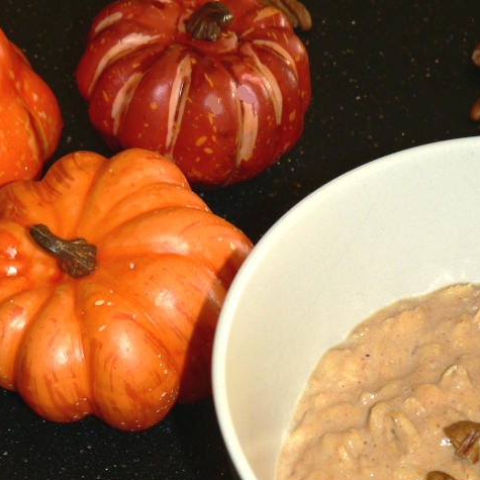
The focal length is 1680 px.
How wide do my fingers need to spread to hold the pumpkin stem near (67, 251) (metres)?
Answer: 0.008 m
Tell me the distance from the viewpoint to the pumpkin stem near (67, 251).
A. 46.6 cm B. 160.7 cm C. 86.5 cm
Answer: A.
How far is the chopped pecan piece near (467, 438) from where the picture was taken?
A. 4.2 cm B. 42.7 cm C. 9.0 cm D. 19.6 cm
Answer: B.
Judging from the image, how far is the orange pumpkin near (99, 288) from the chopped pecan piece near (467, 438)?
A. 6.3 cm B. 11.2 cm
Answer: B.
